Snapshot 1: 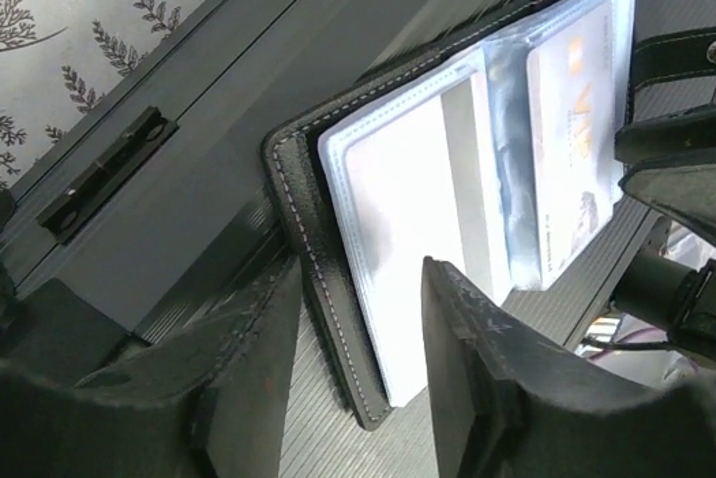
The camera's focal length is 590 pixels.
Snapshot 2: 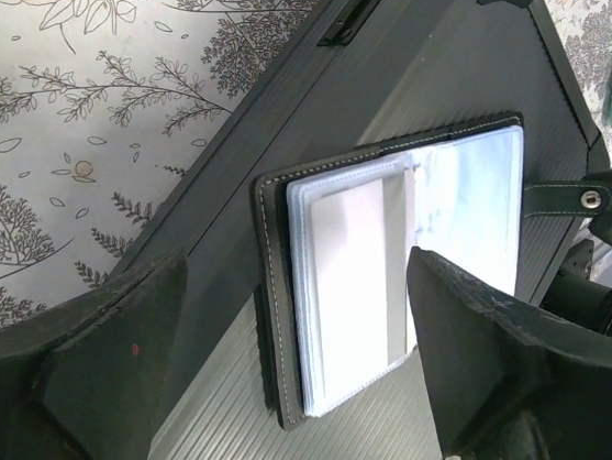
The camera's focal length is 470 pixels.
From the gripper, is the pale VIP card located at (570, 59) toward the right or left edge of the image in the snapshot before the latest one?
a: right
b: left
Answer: a: right
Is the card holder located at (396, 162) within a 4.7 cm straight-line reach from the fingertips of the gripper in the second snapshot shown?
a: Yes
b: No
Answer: b: No
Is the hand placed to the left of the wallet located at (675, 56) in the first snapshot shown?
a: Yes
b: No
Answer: a: Yes
